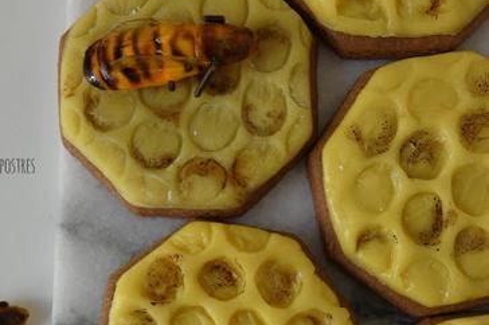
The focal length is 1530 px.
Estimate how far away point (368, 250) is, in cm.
38.6
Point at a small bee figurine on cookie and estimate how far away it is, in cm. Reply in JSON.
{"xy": [165, 54], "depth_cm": 37.7}
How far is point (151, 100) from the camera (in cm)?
39.3
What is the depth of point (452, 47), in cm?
39.7
